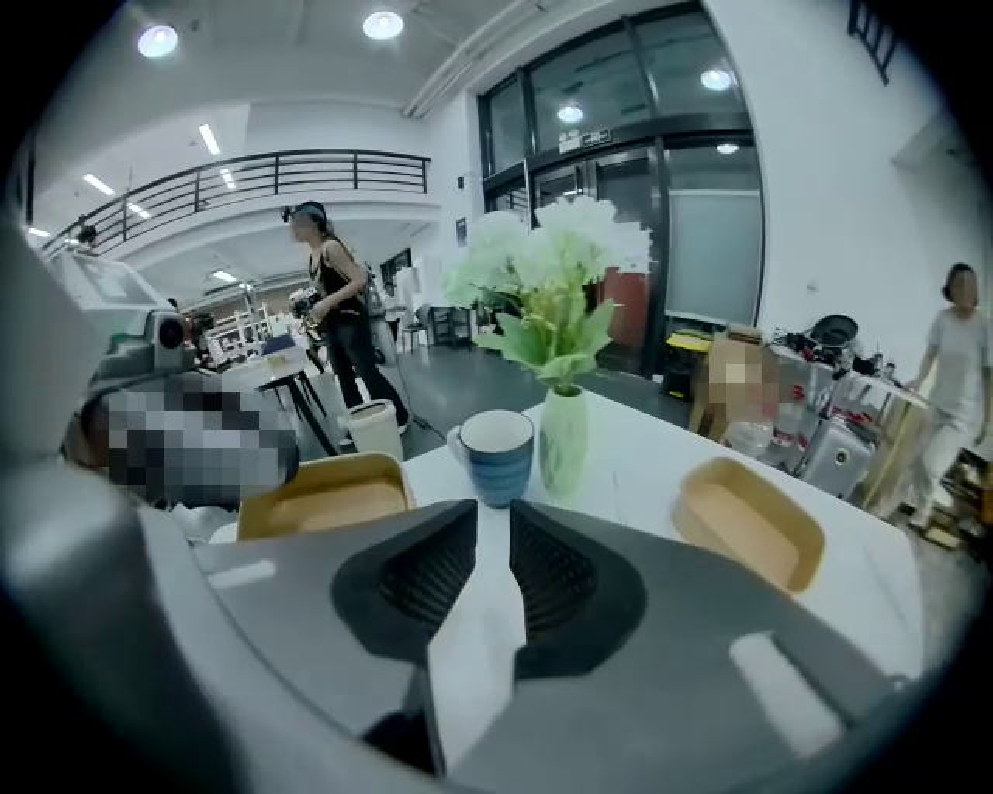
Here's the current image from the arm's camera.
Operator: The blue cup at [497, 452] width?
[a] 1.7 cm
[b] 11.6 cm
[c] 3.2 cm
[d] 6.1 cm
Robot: d
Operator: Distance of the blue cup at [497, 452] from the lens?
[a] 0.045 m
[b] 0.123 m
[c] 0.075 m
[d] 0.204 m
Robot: d
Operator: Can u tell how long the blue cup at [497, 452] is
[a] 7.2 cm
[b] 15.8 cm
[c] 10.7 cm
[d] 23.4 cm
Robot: c
